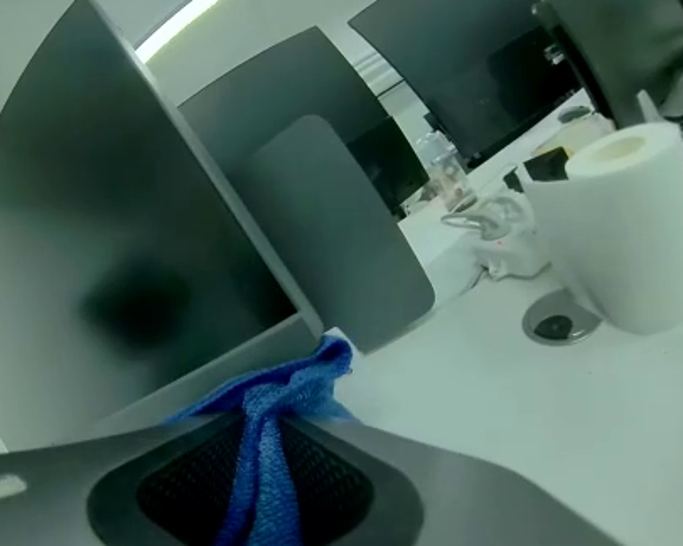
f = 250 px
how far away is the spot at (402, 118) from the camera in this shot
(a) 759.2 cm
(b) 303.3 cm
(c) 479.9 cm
(b) 303.3 cm
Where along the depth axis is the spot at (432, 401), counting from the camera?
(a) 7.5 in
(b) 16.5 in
(a) 7.5 in
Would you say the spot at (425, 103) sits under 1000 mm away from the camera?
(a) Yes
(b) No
(a) Yes
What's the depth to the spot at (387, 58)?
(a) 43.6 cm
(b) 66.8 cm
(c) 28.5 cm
(a) 43.6 cm
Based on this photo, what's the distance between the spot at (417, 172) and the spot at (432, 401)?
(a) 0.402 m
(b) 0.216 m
(a) 0.402 m
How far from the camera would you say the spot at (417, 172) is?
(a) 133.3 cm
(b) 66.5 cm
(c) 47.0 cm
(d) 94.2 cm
(c) 47.0 cm
